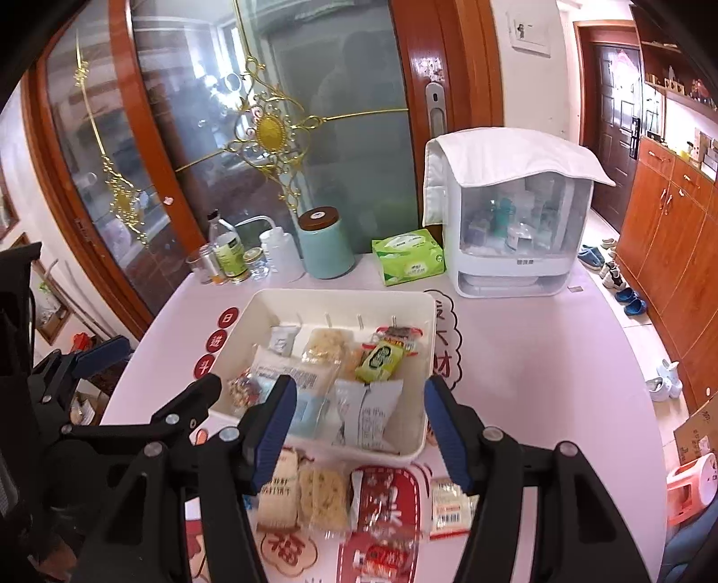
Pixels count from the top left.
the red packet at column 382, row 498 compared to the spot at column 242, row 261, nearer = The red packet at column 382, row 498
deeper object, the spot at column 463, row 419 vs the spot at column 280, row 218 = The spot at column 280, row 218
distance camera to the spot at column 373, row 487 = 0.288m
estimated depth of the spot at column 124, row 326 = 1.117m
